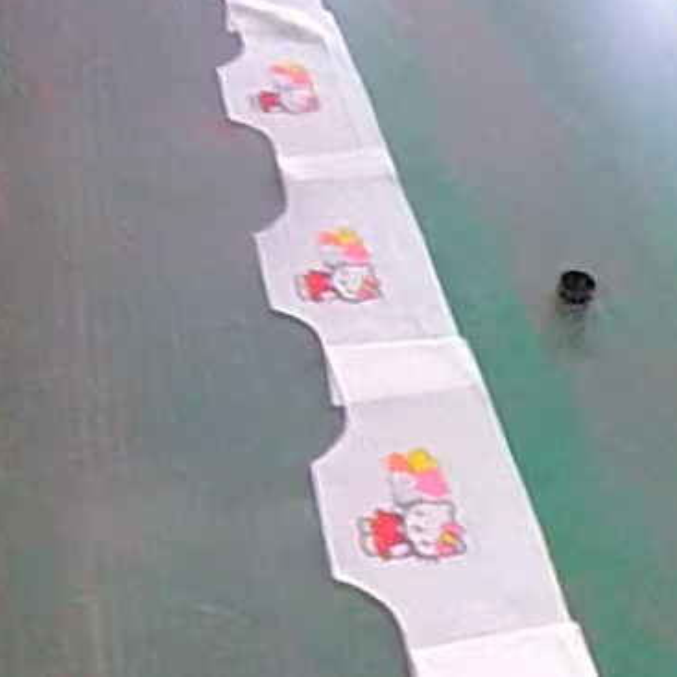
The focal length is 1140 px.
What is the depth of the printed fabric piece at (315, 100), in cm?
112.5
